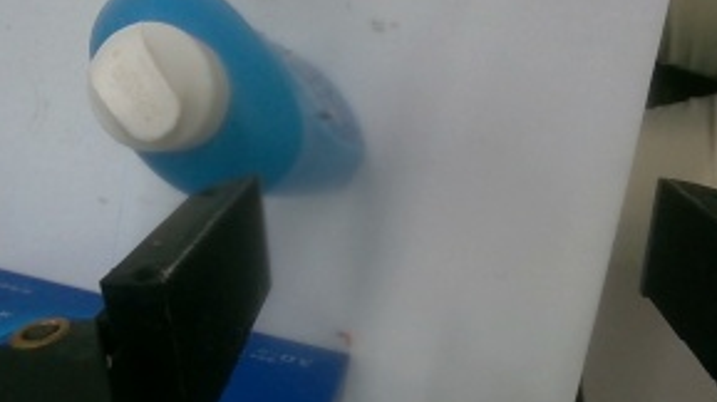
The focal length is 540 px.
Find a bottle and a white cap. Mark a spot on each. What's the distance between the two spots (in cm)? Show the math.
Bottle: at (224, 110), depth: about 14.0 cm
White cap: at (160, 85), depth: about 12.6 cm
Offset in the image plane: about 1.1 cm
Depth offset = 14.0 - 12.6 = 1.4 cm
Total distance = sqrt(offset in the image plane^2 + depth offset^2) = sqrt(1.1^2 + 1.4^2) = 1.8 cm
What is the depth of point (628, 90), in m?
0.314
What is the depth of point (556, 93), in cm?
31.5
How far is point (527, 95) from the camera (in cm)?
31.6
